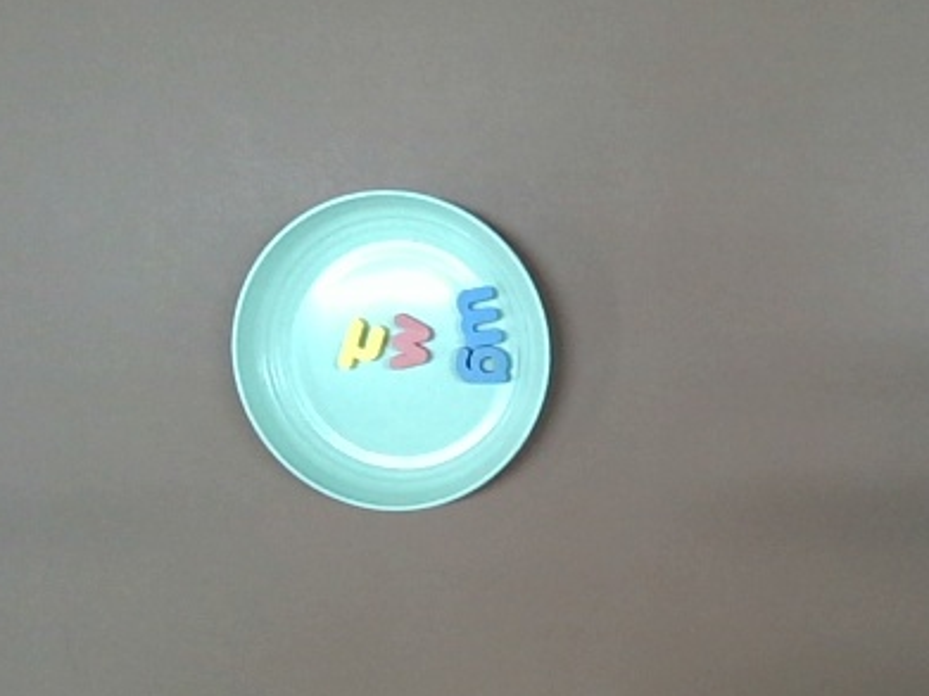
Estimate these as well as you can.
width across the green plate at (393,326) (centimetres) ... 19.9
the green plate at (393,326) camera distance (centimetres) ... 59.0
